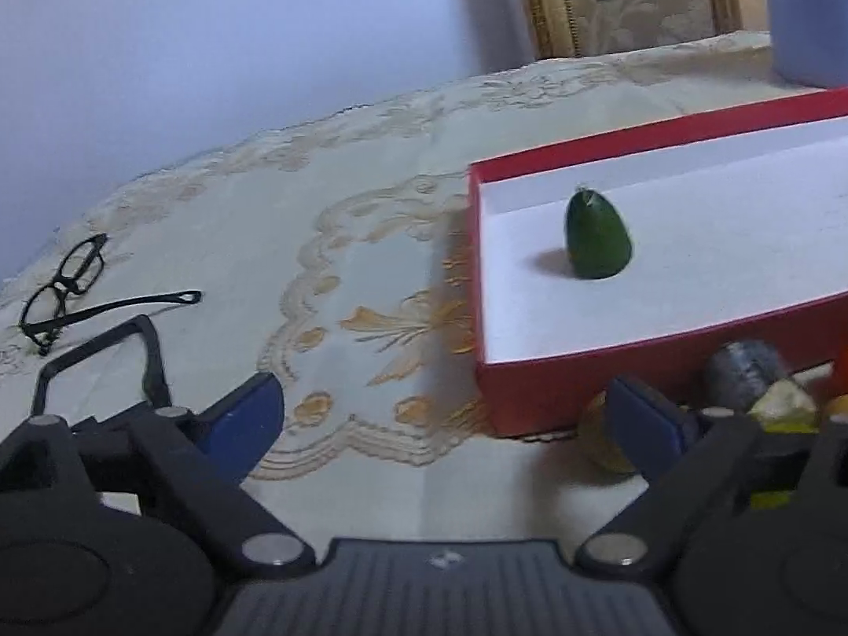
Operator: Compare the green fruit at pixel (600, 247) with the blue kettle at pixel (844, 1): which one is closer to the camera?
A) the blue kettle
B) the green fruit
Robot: B
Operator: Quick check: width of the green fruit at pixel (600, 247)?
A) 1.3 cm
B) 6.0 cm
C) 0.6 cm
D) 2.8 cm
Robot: D
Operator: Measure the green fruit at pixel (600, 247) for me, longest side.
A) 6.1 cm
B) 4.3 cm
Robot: B
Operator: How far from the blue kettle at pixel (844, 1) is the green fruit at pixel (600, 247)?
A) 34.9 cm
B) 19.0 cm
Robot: A
